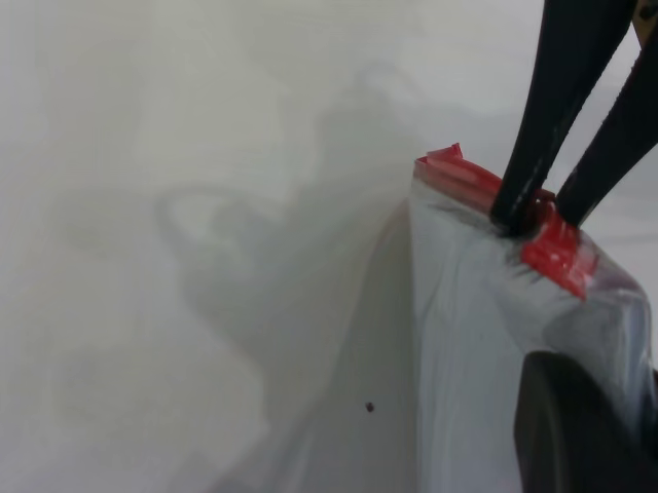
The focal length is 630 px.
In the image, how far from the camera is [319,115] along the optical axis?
1.248ft

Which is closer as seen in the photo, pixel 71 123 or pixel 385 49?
pixel 71 123

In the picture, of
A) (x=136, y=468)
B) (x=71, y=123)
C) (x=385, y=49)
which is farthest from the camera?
(x=385, y=49)

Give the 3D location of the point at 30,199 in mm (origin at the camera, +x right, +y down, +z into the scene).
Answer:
(-138, -25, 287)

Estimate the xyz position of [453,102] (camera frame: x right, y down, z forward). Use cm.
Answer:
(8.1, -10.5, 43.4)

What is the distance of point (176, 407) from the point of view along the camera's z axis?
264 millimetres

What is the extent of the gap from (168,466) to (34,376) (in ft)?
0.209

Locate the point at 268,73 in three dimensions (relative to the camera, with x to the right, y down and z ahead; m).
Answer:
(-0.041, -0.110, 0.383)

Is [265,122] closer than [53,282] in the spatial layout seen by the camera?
No

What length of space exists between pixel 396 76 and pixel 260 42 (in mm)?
94

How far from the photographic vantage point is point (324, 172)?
35.9 centimetres

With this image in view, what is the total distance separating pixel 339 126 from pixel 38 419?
0.229 m

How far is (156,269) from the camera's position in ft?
0.957

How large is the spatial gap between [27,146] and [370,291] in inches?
7.12

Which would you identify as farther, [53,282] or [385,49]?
[385,49]

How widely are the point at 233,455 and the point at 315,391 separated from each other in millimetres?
47

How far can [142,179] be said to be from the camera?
314 millimetres

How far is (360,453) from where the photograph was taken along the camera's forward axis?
0.931ft

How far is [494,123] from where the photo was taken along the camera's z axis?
43.7cm

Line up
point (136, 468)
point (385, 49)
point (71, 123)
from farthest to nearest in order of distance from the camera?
1. point (385, 49)
2. point (71, 123)
3. point (136, 468)

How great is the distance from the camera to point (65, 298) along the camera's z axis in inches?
10.66

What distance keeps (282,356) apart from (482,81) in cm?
27.2

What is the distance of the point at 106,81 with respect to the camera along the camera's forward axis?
1.098 ft
